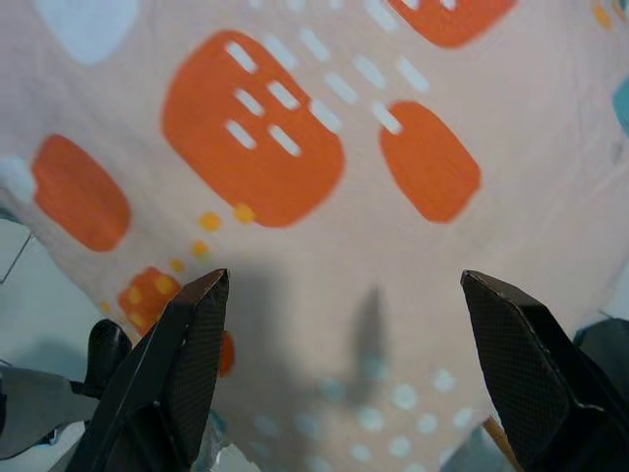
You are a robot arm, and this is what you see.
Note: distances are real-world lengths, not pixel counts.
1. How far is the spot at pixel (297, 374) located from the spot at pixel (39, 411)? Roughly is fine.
approximately 37 centimetres
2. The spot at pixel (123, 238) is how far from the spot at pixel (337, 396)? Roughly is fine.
approximately 12 centimetres
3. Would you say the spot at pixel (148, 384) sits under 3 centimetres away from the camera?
no
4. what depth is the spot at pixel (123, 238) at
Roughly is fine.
approximately 18 centimetres
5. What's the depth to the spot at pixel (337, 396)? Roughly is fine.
approximately 18 centimetres
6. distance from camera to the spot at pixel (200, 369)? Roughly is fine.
approximately 8 centimetres
